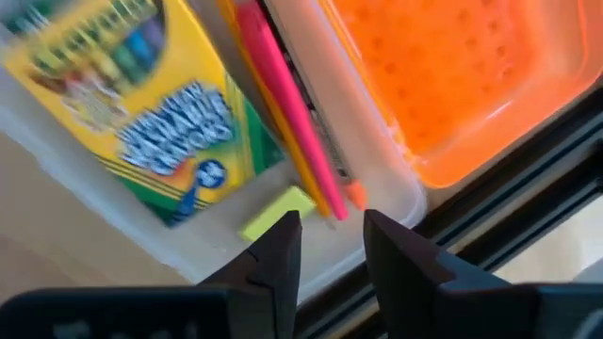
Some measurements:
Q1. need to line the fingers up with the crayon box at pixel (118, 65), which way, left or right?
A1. Left

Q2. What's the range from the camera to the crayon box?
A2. ~12.4 cm

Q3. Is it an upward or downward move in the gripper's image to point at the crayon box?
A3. Up

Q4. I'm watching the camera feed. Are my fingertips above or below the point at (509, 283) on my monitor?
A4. Above

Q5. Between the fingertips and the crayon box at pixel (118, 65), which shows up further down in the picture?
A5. The fingertips

